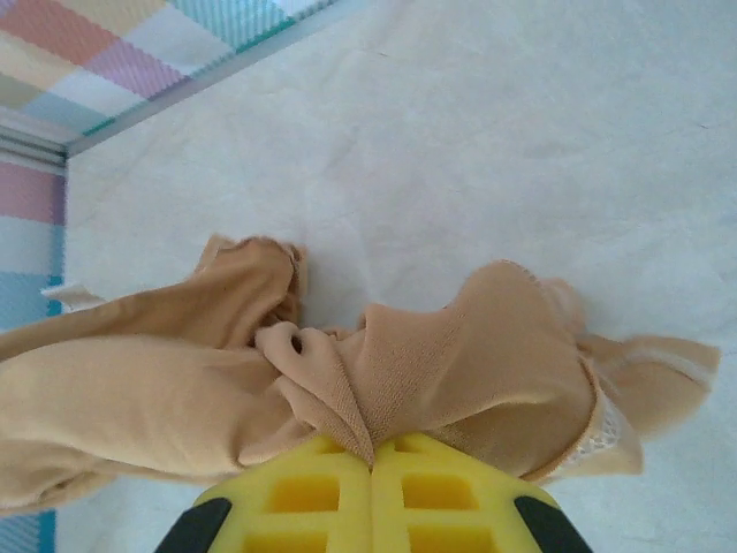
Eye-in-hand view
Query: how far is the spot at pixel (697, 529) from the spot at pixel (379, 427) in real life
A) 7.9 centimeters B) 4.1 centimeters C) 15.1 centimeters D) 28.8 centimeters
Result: D
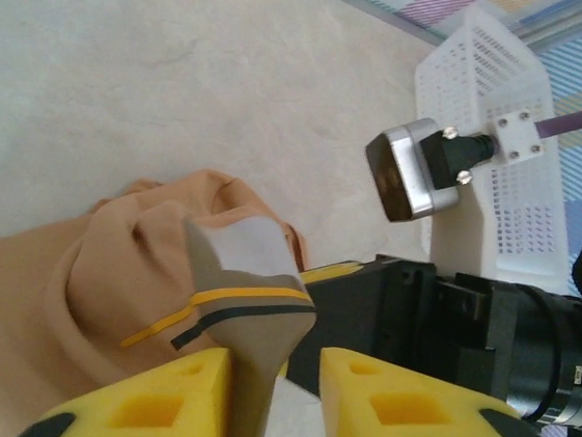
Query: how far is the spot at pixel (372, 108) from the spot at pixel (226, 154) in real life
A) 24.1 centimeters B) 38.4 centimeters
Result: A
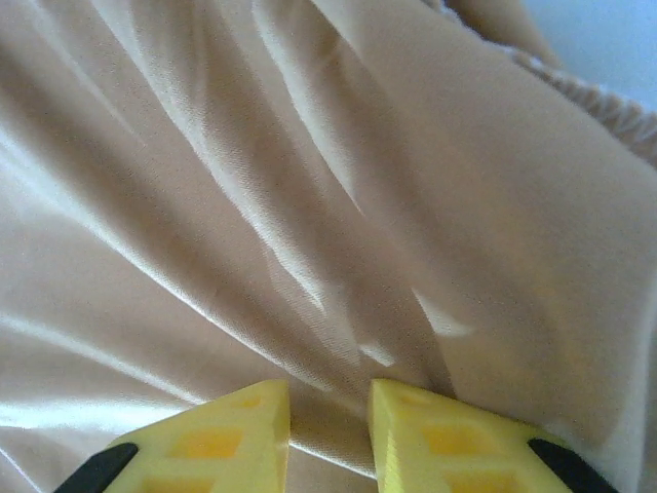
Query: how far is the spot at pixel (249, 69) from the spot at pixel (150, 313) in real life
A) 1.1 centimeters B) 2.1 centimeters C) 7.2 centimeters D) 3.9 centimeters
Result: C
